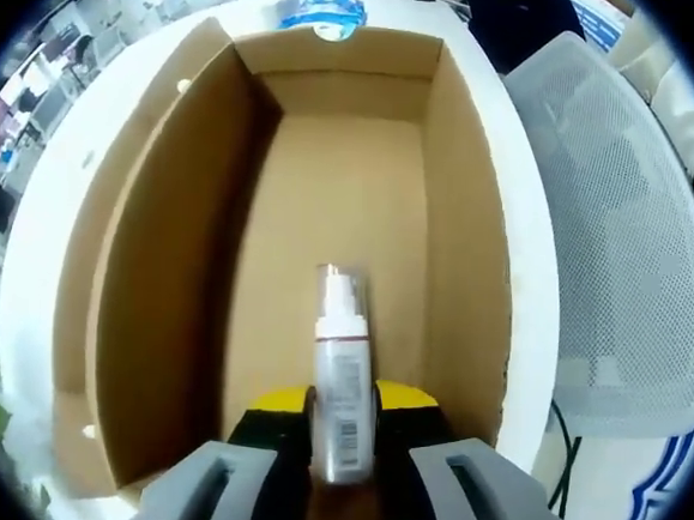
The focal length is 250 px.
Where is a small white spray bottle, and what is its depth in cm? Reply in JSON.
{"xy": [342, 370], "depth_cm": 10.3}
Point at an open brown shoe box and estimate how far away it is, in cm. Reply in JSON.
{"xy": [155, 262], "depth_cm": 10.2}
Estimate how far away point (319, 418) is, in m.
0.097
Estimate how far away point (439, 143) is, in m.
0.144
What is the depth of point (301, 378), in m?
0.144
